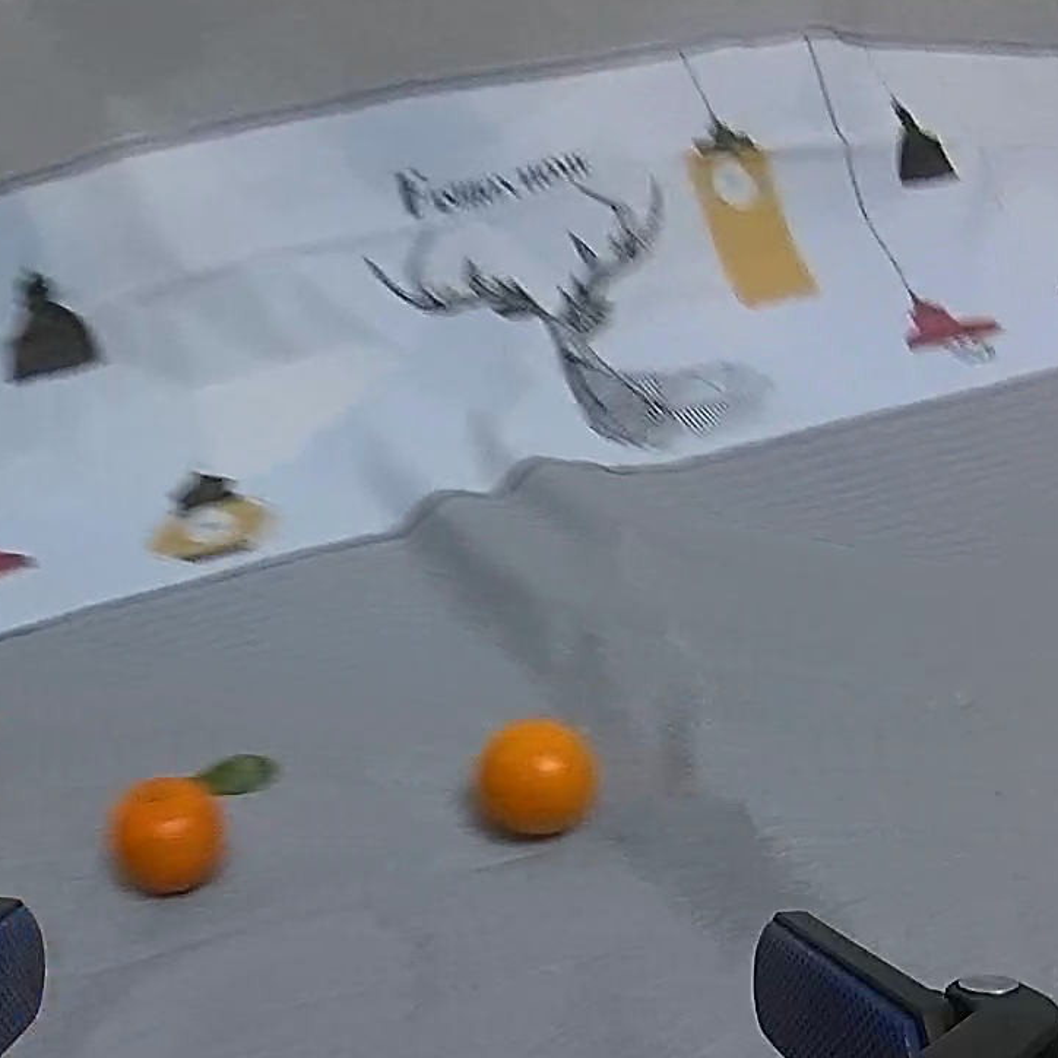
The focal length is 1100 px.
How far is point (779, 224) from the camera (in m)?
0.636
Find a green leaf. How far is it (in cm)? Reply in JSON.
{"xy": [244, 770], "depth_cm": 40.0}
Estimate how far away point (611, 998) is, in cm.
30.1
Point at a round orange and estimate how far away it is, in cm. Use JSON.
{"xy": [162, 823], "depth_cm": 35.1}
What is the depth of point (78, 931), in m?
0.348
